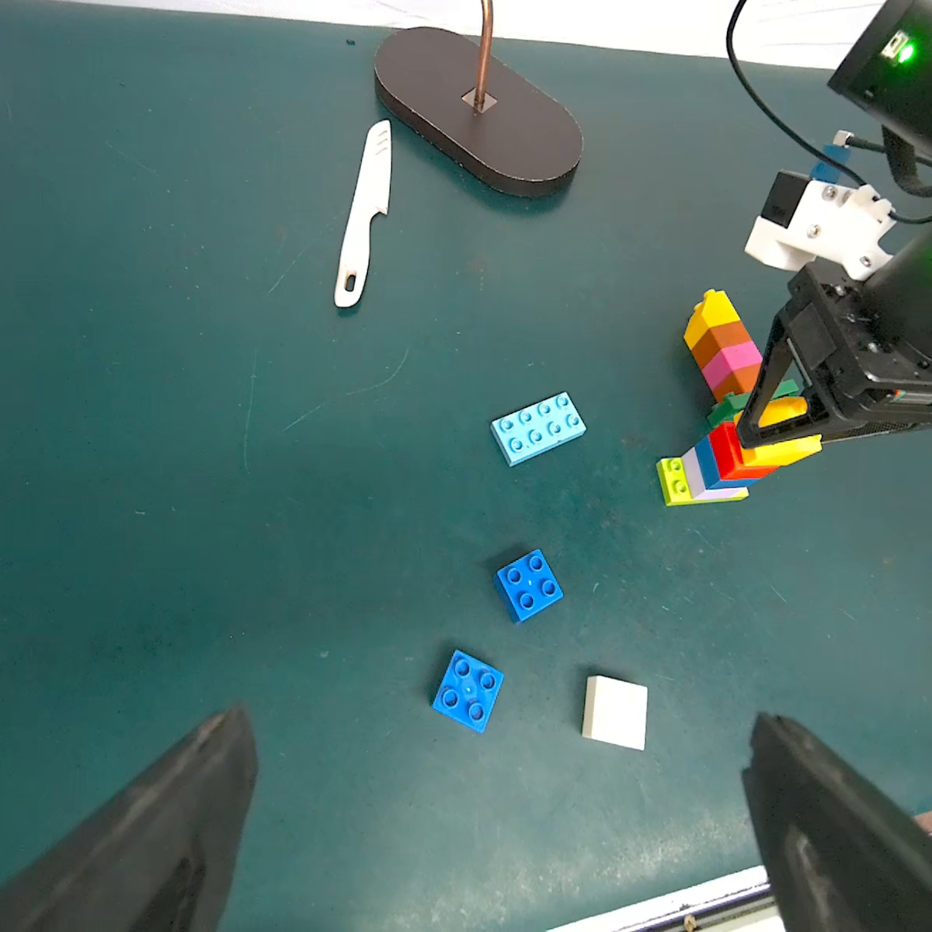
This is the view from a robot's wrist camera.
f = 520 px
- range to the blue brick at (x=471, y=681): 11.9 in.
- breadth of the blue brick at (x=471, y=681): 1.3 in.
